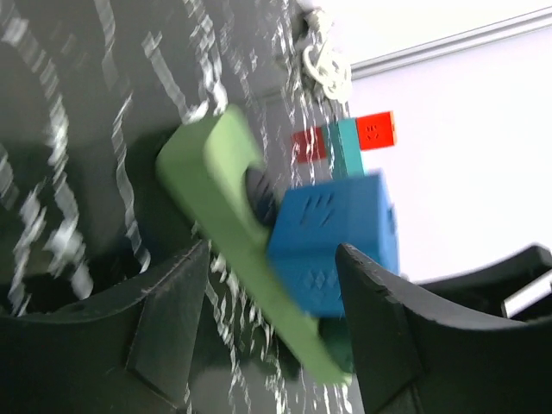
**To place a cup beside the strip near (215,173) on the side away from the blue plug near (331,241), should it go right or left of the strip near (215,173) in the image?**
Left

**Reading the photo as a north-up map, which of the blue plug near (331,241) or the strip near (215,173) would you reach first when walking in from its northern edge?**
The strip

**A horizontal scan of the image sees the blue plug near (331,241) before the strip near (215,173). At which edge, left or right, does the scan finish?**
Left

